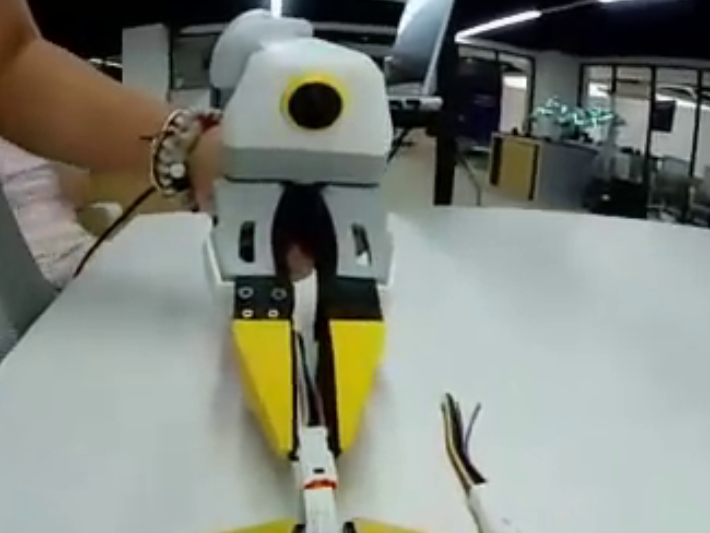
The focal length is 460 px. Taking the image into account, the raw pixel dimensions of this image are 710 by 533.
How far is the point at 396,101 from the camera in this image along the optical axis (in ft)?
1.997

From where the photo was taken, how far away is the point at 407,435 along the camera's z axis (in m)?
0.191

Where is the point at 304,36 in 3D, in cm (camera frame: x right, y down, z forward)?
(-2.2, -11.4, 20.8)

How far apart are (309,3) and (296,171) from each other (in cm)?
645.6

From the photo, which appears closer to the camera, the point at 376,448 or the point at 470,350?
the point at 376,448

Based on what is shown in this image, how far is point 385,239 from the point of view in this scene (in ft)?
0.667

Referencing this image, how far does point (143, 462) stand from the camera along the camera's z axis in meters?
0.162

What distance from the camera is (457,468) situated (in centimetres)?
17.2

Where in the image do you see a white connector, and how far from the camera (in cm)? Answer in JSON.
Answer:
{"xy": [317, 494], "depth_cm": 12.7}

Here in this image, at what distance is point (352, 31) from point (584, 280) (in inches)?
249.31

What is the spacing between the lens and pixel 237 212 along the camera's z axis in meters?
0.197

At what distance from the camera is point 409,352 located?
0.261m

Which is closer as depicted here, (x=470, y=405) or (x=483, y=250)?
(x=470, y=405)

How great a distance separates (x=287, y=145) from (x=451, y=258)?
0.271 m

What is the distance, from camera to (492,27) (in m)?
5.785

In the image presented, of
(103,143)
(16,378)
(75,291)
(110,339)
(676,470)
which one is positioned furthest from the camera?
(75,291)

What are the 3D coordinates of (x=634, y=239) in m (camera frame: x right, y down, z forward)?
(0.411, -0.052, 0.592)

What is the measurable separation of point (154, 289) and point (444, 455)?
0.843 ft
